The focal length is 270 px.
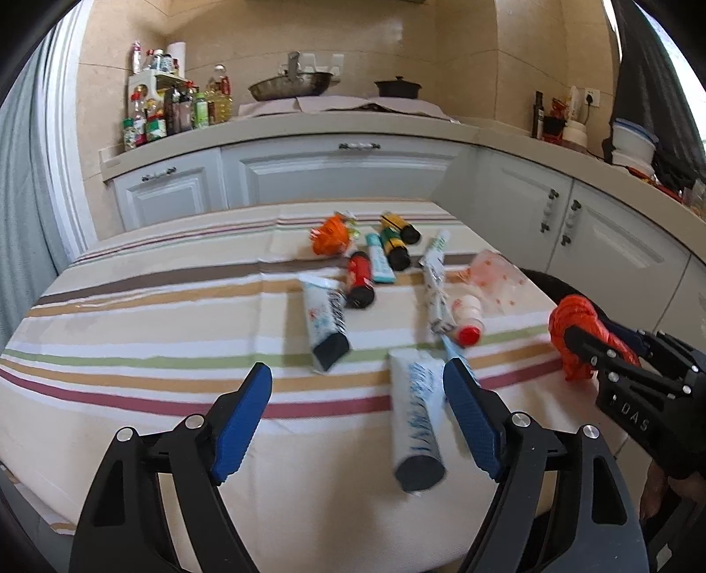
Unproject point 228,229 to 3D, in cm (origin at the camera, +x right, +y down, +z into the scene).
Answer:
(-20.0, -10.4, 38.0)

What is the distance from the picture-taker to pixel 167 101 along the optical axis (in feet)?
1.705

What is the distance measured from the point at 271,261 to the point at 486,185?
30.91 inches

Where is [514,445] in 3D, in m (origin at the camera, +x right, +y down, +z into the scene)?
(0.048, 0.046, 0.063)

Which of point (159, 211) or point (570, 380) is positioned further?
point (159, 211)

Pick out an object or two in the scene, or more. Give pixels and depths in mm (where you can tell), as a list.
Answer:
- clear printed bag (493, 277)
- white milk powder pouch (417, 423): 108 mm
- orange wrapper (328, 233): 275 mm
- red cap (469, 336): 185 mm
- striped tablecloth (154, 318): 208 mm
- red bottle (360, 282): 224 mm

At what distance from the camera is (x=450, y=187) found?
2.739ft

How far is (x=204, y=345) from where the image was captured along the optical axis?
187 millimetres

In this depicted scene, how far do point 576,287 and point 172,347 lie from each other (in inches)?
29.81

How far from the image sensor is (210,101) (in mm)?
695

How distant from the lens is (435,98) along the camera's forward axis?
1084 millimetres

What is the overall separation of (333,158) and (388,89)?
0.464m

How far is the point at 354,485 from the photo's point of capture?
0.114 m

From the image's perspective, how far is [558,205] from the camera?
51.1 cm

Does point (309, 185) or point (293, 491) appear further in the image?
point (309, 185)

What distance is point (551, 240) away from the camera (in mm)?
559

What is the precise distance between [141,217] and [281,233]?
0.657m

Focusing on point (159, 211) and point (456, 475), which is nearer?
point (456, 475)
